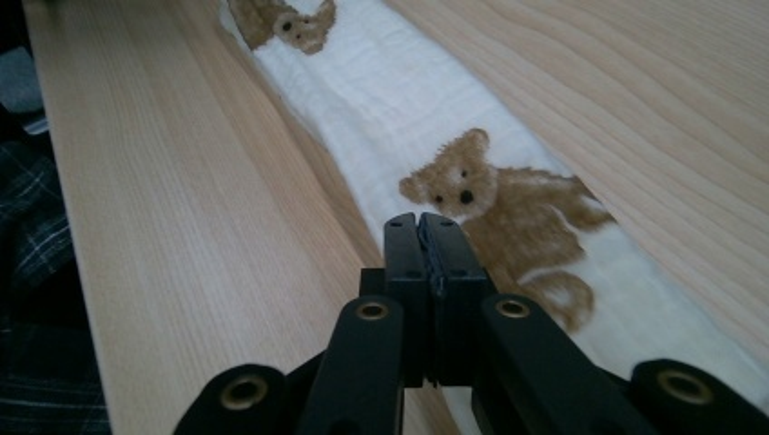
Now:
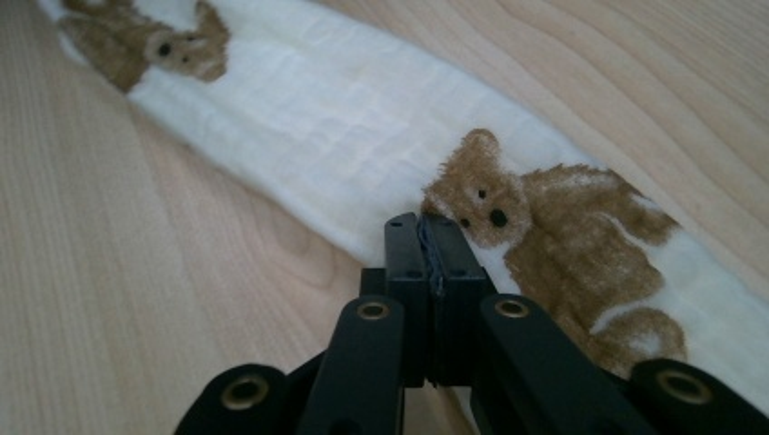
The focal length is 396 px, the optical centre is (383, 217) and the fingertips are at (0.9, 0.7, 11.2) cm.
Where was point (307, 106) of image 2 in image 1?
[367, 85]
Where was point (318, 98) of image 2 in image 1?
[376, 81]
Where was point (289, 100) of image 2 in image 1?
[356, 78]
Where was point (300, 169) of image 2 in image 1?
[344, 125]
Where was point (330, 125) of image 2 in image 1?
[376, 102]
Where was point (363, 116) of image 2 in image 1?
[401, 101]
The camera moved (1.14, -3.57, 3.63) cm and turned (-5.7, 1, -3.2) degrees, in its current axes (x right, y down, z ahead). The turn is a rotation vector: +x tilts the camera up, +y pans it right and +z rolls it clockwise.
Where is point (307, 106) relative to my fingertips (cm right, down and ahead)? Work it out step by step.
In image 1: (367, 85)
Lens distortion: small
With the camera's turn undone = (367, 85) rotated by (5.7, -1, 3.2) degrees = (368, 39)
Disparity in y = 39 - 106 = -67 px
Pixels from centre = 39 - 217 = -178 px
Depth = (focal length * move down - pixels from centre * move ahead) / disparity = (396 * (-3.57) - (-178) * 3.63) / (-67) = (-1413.72 - (-646.14)) / (-67) = -767.58 / (-67) = 11.5 cm
Right of the camera = (x - centre x) * depth / focal length = (307 - 383) * 11.5 / 396 = -2.2 cm
Down from the camera = (y - centre y) * depth / focal length = (106 - 217) * 11.5 / 396 = -3.2 cm
Offset = (right, down, depth) - fingertips = (-2.2, -3.2, 11.5) - (0.9, 0.7, 11.2) = (-3.1, -3.9, 0.3) cm
If I closed now, would that point be between the fingertips? no
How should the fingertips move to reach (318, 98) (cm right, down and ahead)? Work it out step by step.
In image 1: (376, 81)
Lens distortion: small
With the camera's turn undone = (376, 81) rotated by (5.7, -1, 3.2) degrees = (378, 35)
Disparity in y = 35 - 98 = -63 px
Pixels from centre = 35 - 217 = -182 px
Depth = (focal length * move down - pixels from centre * move ahead) / disparity = (396 * (-3.57) - (-182) * 3.63) / (-63) = (-1413.72 - (-660.66)) / (-63) = -753.06 / (-63) = 12.0 cm
Right of the camera = (x - centre x) * depth / focal length = (318 - 383) * 12.0 / 396 = -2.0 cm
Down from the camera = (y - centre y) * depth / focal length = (98 - 217) * 12.0 / 396 = -3.6 cm
Offset = (right, down, depth) - fingertips = (-2.0, -3.6, 12.0) - (0.9, 0.7, 11.2) = (-2.9, -4.3, 0.8) cm
If I closed now, would that point be between the fingertips? no
